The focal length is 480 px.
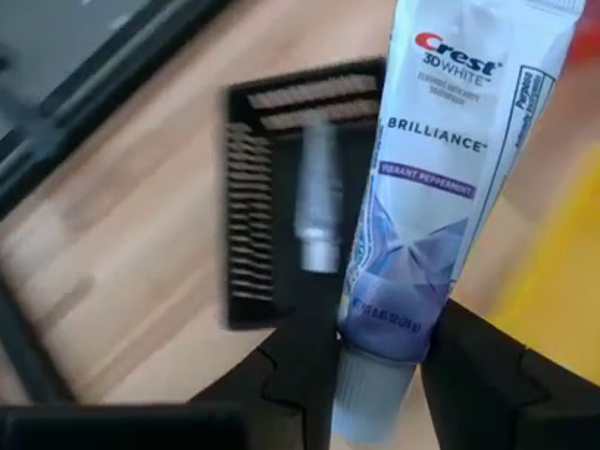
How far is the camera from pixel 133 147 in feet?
1.246

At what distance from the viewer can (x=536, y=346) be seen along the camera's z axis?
0.869ft

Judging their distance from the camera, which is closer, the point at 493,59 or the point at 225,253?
the point at 493,59

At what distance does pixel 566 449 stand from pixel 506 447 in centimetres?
1.4

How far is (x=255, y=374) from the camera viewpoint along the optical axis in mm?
68

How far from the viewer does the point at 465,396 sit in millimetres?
72

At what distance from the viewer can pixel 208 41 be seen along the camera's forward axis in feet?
1.264

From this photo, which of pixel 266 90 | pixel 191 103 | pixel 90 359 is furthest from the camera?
pixel 191 103

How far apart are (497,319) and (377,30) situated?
0.224 metres

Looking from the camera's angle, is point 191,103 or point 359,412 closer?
point 359,412

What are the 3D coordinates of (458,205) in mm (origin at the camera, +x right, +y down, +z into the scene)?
(25, -3, 75)

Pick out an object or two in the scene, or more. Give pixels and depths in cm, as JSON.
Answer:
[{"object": "black basket", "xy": [265, 205], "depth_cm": 32.3}]

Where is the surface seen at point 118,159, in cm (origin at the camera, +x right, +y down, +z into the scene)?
(-14.0, -5.1, 38.1)

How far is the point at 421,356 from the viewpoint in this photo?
0.087 meters

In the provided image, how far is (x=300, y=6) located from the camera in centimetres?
37.0

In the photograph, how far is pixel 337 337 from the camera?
9.0 centimetres

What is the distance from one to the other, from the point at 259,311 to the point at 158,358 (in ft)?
0.310

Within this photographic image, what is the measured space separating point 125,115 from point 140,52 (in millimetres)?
51
